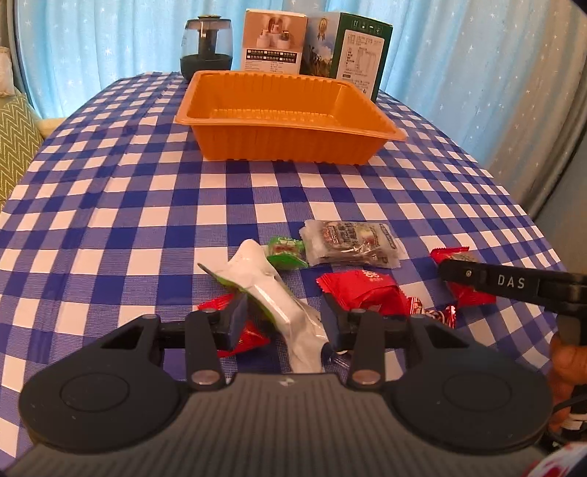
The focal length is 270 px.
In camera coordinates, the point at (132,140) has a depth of 33.2 centimeters.
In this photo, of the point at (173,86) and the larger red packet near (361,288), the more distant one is the point at (173,86).
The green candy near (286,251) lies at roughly 21.2 centimeters from the camera.
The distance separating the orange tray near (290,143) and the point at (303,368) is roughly 23.9 centimeters.
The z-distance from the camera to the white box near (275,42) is 48.8 centimeters.
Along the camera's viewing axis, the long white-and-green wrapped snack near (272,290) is 17.8 centimeters out.
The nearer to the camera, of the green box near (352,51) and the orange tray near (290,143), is the orange tray.
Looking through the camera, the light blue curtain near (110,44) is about 67.2 centimeters away.
